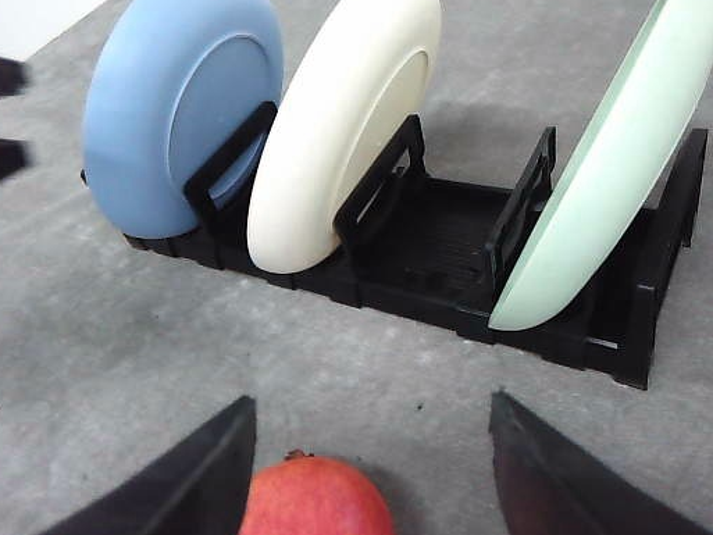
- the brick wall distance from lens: brick wall not visible
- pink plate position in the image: pink plate not found
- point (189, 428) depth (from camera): 38.2 cm
